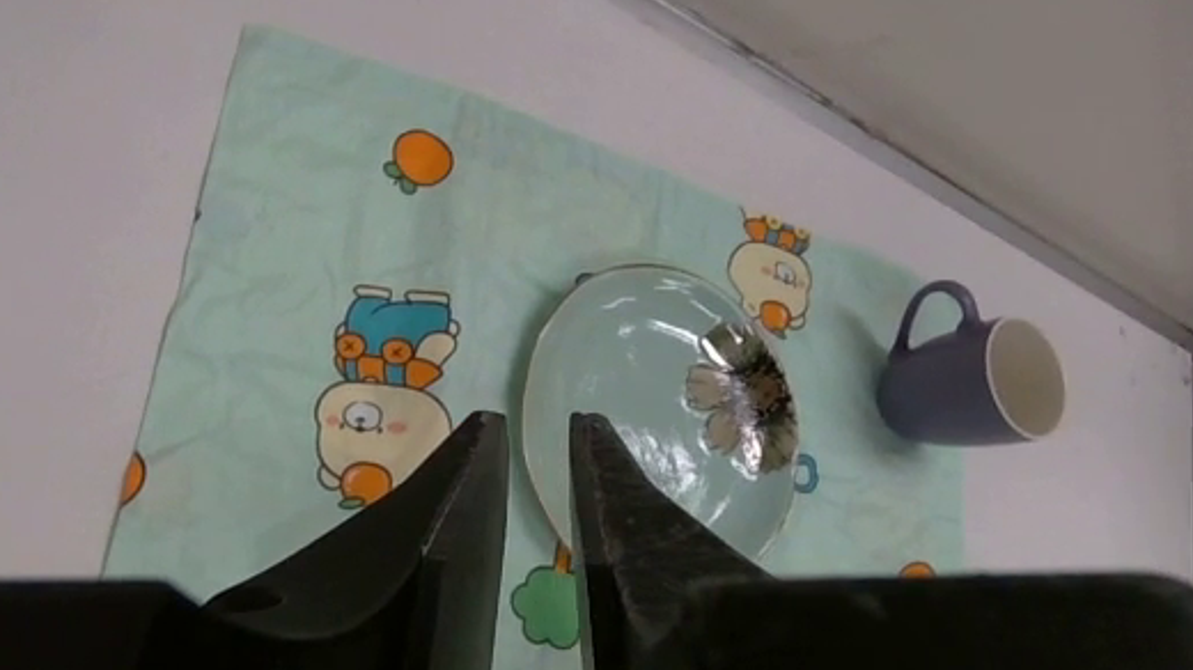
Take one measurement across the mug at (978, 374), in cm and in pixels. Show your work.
Physical size ≈ 9.1 cm
Opposite edges: (952, 443), (1000, 318)
Size in the image = √((1000 − 952)² + (443 − 318)²) = 134 px
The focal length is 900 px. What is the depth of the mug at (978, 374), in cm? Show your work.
Depth = focal length × physical size ÷ size in the image = 900 × 9.1 ÷ 134 = 61.1 cm
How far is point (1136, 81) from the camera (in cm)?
61.4
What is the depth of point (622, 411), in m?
0.539
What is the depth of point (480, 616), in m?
0.123
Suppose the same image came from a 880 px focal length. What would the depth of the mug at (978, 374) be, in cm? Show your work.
Depth = focal length × physical size ÷ size in the image = 880 × 9.1 ÷ 134 = 59.8 cm
